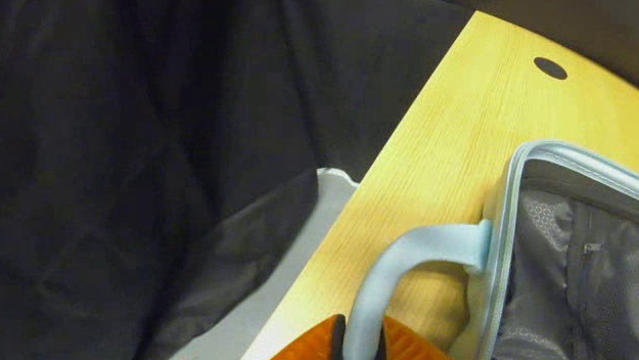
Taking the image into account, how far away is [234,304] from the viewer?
74.3 cm

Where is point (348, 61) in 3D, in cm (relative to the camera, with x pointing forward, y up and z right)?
(64.5, 28.2, 5.4)

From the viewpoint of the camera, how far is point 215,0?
424mm

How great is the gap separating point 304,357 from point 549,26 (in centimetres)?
60.6

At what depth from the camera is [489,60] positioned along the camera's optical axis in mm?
352

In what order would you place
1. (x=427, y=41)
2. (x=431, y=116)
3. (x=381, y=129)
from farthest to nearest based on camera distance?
(x=381, y=129) → (x=427, y=41) → (x=431, y=116)

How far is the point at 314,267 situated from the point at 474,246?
0.096 metres

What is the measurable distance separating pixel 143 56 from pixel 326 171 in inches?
26.44

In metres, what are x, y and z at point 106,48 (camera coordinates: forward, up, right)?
(0.317, 0.185, -0.275)

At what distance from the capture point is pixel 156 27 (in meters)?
0.369

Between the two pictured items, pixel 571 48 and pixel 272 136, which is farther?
pixel 272 136

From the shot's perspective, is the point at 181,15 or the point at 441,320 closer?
the point at 441,320

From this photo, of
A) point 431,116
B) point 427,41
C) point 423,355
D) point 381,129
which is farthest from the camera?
point 381,129

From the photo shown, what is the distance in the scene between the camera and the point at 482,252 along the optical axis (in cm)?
15.3

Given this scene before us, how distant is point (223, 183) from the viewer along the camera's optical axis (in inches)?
26.50

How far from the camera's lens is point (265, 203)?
31.16 inches

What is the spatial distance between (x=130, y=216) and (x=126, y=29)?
324 millimetres

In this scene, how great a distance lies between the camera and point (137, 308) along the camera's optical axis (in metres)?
0.541

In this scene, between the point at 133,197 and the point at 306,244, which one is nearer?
the point at 133,197

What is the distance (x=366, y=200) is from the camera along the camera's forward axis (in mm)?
227

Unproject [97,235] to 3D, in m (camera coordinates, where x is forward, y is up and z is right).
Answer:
(0.419, -0.094, -0.351)

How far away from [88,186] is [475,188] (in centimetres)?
47.8

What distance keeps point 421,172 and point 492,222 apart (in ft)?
0.296
